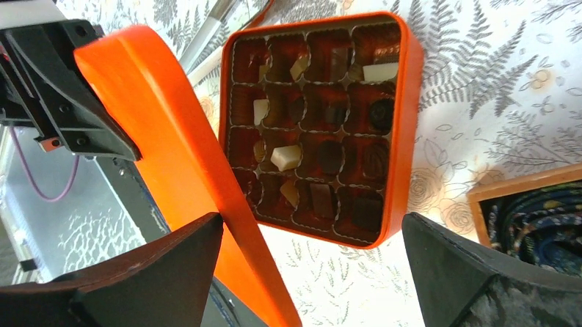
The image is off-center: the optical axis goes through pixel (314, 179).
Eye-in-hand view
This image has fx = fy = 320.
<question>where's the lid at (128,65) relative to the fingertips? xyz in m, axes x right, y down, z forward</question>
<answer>-0.069, -0.061, -0.031</answer>
